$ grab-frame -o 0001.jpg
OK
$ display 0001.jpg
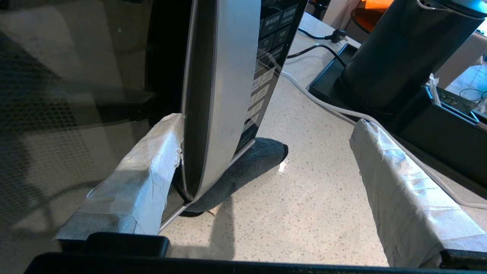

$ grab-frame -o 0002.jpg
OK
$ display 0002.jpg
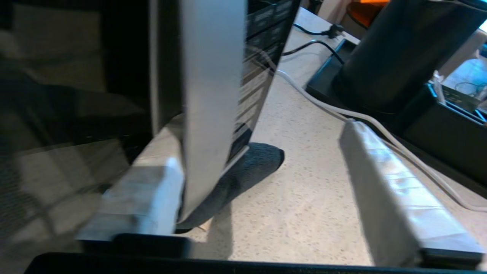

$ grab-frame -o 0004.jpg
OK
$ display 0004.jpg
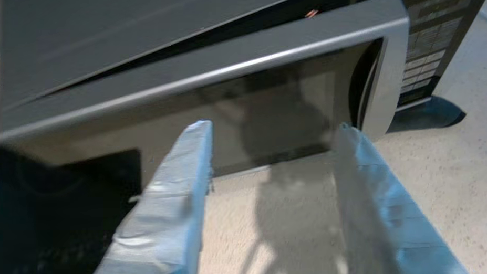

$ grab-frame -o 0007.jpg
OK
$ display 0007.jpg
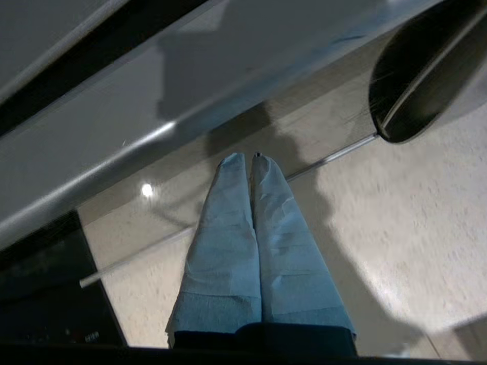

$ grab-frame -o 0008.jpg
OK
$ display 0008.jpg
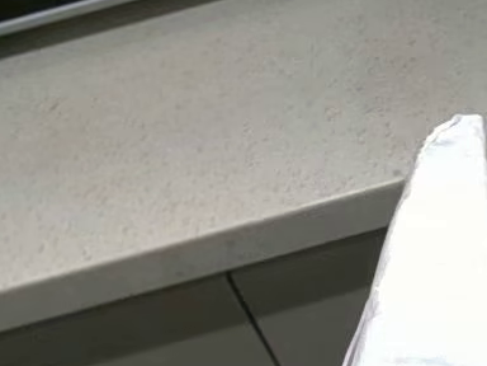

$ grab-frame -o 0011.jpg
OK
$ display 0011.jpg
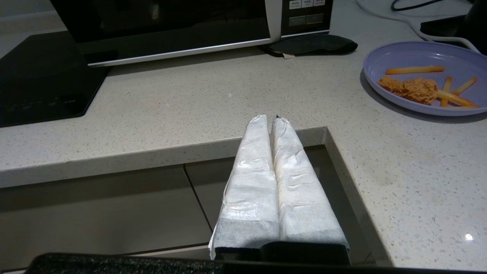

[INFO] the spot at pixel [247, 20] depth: 0.44 m
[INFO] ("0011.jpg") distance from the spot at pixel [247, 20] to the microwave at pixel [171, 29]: 0.14 m
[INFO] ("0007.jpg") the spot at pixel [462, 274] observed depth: 0.33 m
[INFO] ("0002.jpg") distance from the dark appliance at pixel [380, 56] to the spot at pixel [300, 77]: 0.13 m
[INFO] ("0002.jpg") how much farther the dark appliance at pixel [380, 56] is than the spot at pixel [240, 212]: 0.09 m
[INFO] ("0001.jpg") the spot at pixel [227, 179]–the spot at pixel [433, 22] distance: 0.34 m
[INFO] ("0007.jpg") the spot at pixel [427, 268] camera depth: 0.34 m
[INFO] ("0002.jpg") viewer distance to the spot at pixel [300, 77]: 0.44 m
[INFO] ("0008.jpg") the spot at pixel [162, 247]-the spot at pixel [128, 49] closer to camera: the spot at pixel [162, 247]
